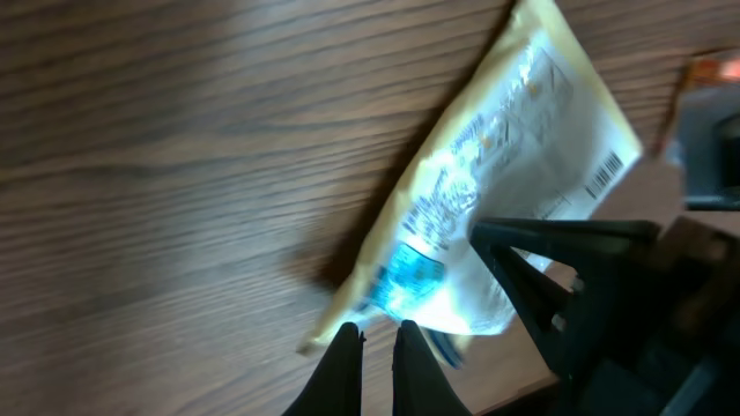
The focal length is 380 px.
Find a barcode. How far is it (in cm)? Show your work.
Pixel: (613, 163)
Opposite edges: (590, 194), (618, 156)
Size in pixels = sqrt((618 - 590)**2 + (194 - 156)**2) = 47 px
Real size ~ 2.6 cm
Depth = focal length * real size / size in pixels = 380 * 2.6 / 47 = 21.0 cm
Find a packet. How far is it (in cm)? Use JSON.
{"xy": [530, 149], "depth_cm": 19.6}
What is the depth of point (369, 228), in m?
0.222
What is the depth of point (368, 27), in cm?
16.5
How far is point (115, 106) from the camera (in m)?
0.147
